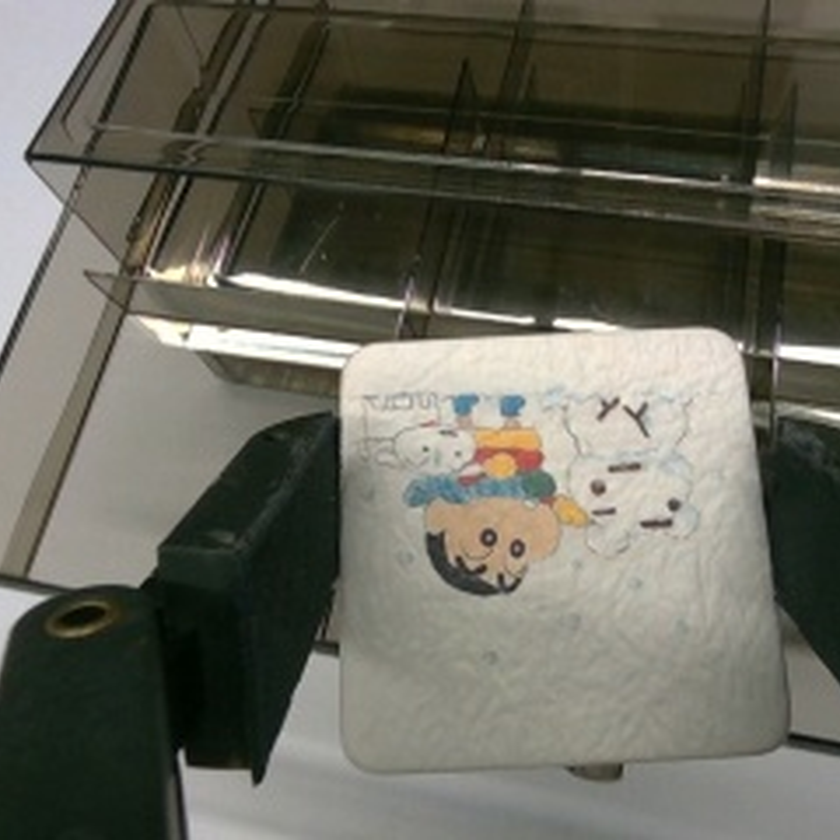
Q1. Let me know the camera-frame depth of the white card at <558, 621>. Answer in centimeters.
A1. 8.9

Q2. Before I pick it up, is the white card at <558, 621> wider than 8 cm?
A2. no

